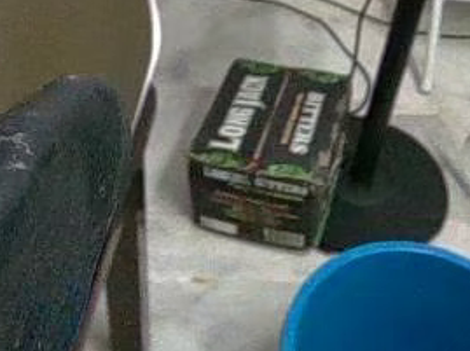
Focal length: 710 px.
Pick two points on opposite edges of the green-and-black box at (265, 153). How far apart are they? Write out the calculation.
Physical span ≈ 25.5 cm
Opposite edges: (251, 237), (280, 67)
Apparent span = √((280 - 251)² + (237 - 67)²) = 172 px
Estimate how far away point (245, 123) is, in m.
0.992
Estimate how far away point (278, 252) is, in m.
1.008
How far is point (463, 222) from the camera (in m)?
1.103
